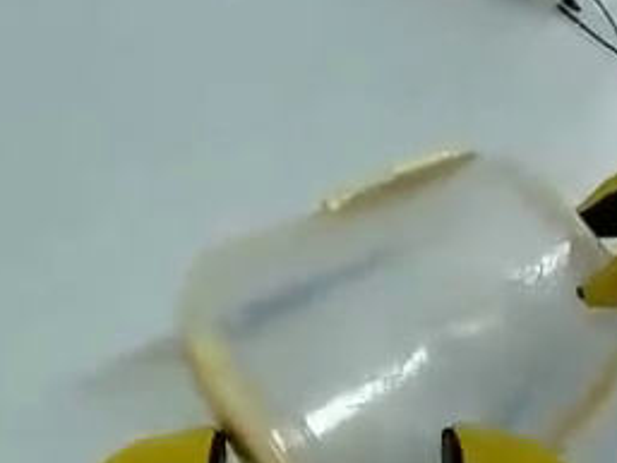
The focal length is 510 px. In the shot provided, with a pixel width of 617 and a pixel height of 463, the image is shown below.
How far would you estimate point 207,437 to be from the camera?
4.19 inches

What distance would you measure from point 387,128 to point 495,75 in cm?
17.8

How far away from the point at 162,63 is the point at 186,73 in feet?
0.054

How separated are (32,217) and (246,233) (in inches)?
3.90

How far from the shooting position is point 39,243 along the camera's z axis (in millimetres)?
195

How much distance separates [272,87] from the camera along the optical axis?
1.003 ft

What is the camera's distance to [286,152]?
10.88 inches

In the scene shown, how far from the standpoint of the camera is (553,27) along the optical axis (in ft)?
1.958

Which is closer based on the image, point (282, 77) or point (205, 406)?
point (205, 406)

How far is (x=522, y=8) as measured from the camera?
59.2 centimetres

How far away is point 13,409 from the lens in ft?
0.504

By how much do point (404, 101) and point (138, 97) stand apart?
0.601 ft

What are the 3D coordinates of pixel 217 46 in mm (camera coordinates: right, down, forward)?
(-60, -119, 312)

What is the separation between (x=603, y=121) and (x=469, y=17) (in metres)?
0.185

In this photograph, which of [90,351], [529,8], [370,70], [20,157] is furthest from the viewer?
[529,8]

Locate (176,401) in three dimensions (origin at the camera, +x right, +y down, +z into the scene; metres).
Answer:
(-0.050, 0.064, 0.179)

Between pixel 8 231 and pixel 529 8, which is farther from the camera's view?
pixel 529 8

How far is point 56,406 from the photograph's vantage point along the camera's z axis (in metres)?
0.161

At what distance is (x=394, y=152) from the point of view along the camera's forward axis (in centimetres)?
30.8

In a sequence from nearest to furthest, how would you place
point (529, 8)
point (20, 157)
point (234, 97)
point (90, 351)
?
point (90, 351)
point (20, 157)
point (234, 97)
point (529, 8)

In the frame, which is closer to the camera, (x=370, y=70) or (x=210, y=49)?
(x=210, y=49)

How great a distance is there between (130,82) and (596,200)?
0.252 m

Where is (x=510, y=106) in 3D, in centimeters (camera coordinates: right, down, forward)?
(17.2, -10.6, 40.2)
